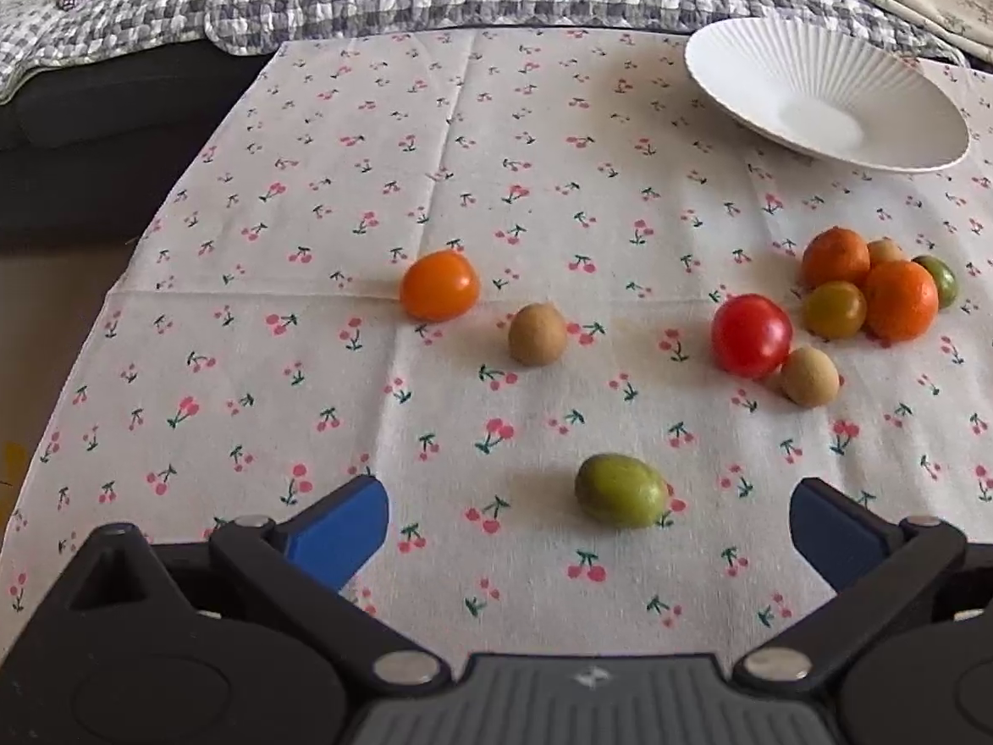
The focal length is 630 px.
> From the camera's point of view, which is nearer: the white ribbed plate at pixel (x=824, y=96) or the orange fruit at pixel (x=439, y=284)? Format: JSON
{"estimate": "orange fruit"}
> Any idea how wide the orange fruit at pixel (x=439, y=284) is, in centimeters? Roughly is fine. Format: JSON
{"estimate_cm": 4}
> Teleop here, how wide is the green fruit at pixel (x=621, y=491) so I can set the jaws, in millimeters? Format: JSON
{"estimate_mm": 35}
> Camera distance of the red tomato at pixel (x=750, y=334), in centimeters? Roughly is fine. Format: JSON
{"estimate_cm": 27}
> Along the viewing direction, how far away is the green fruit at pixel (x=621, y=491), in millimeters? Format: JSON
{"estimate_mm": 223}
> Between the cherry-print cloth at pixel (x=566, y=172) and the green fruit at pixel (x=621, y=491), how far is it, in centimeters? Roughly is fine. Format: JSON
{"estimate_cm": 22}
